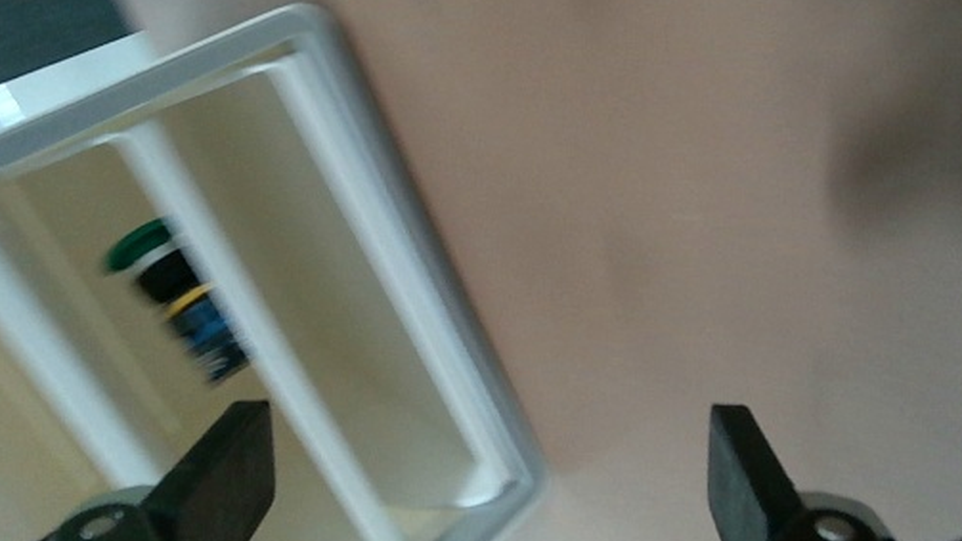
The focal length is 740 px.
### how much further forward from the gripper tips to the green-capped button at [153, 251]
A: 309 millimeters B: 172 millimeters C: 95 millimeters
B

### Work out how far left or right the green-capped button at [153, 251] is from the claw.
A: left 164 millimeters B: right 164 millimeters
A

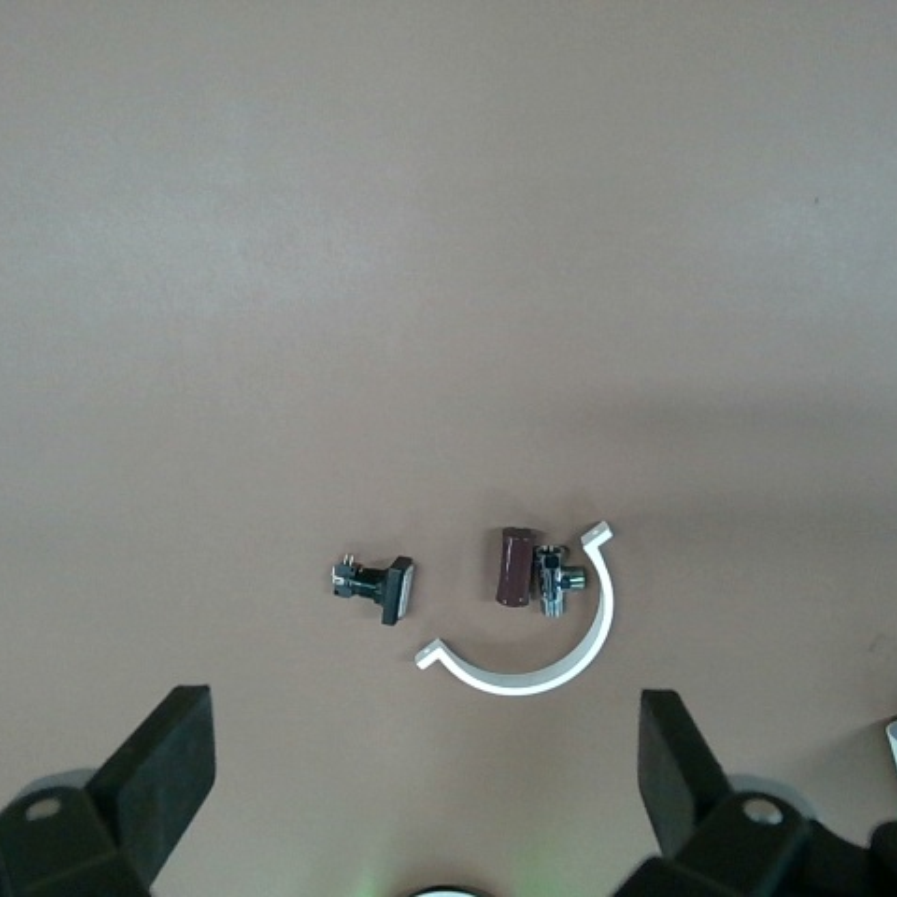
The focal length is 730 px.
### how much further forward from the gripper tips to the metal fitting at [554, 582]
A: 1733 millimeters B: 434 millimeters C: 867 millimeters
B

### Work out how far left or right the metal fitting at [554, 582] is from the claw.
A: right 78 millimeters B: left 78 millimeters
A

